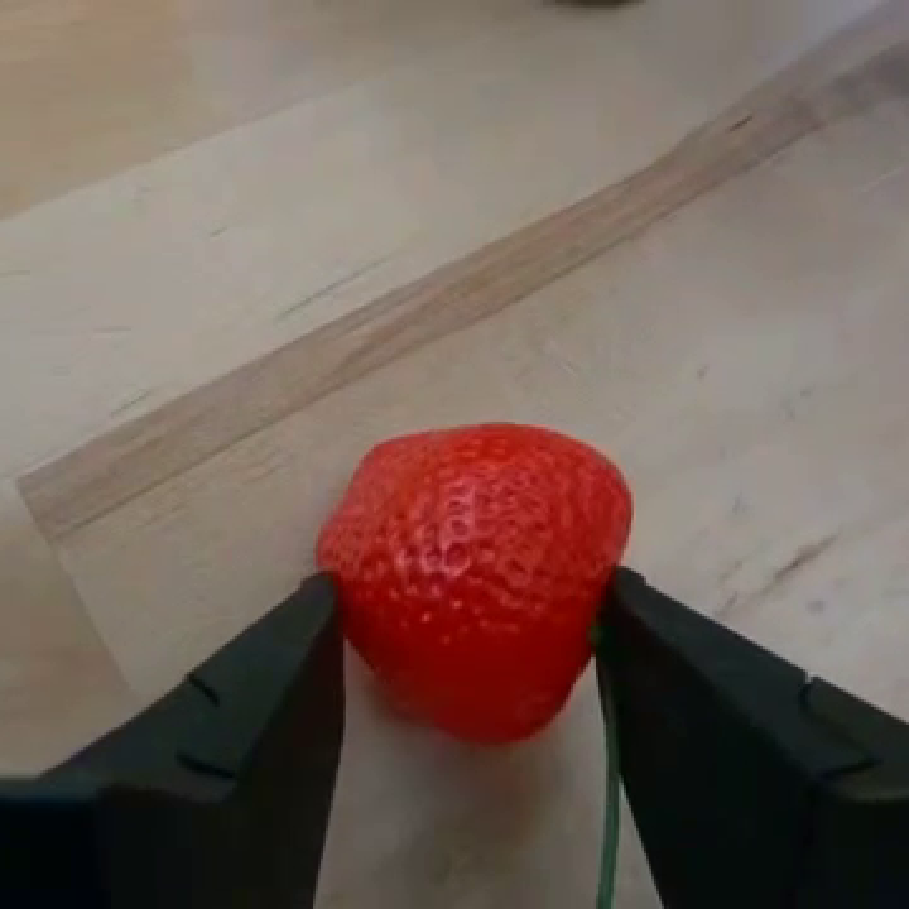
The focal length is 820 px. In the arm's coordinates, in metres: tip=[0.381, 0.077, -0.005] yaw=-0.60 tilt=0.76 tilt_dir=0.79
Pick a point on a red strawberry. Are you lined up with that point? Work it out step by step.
Red strawberry: at (475, 579)
Going straight down, the gripper lands at: (476, 604)
Offset right in the image ≈ -0.003 m
Offset up in the image ≈ 0.001 m
Image right, in the arm's axes = (cos(yaw), sin(yaw)) = (cos(-0.60), sin(-0.60)) = (0.825, -0.565)
Image up, in the arm's axes = (-sin(yaw), cos(yaw)) = (0.565, 0.825)
Move = offset right × image right + offset up × image up = -0.003 × (0.825, -0.565) + 0.001 × (0.565, 0.825) = (-0.002, 0.003) m
Goal = tip + move = (0.381, 0.077) + (-0.002, 0.003) = (0.379, 0.080) m
Length of the move = √((-0.002)² + 0.003²) = 0.004 m
Lined up (within 0.02 m)? 0.004 < 0.02, so yes
